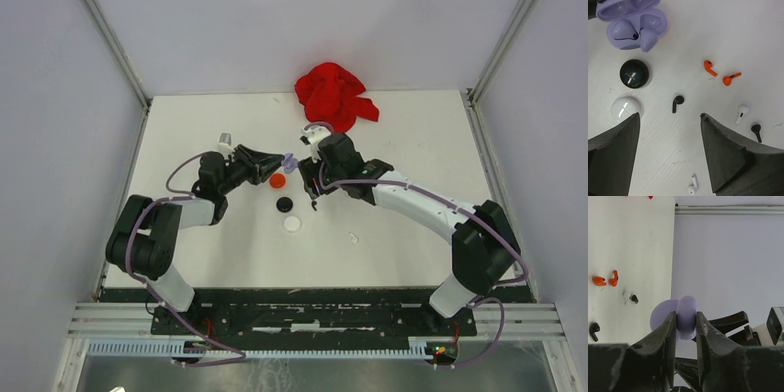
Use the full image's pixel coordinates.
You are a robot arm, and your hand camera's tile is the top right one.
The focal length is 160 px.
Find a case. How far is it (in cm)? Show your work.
Position in the image: (632, 21)
Endpoints: (607, 26), (667, 26)
Size in pixels = 667 − 607 = 60 px
True size ≈ 4.5 cm
Depth = focal length × true size ÷ size in pixels = 160 × 4.5 ÷ 60 = 12.0 cm
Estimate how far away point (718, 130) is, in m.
0.099
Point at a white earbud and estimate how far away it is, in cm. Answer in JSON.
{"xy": [741, 114], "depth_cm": 25.8}
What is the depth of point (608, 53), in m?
0.279
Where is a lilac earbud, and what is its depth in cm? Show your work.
Position in the image: (648, 39)
Endpoints: (648, 51), (649, 30)
Size in pixels = √((649 − 648)² + (51 − 30)²) = 21 px
True size ≈ 1.5 cm
Depth = focal length × true size ÷ size in pixels = 160 × 1.5 ÷ 21 = 11.4 cm
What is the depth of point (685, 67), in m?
0.271
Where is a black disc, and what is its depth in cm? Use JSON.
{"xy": [634, 73], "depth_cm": 25.8}
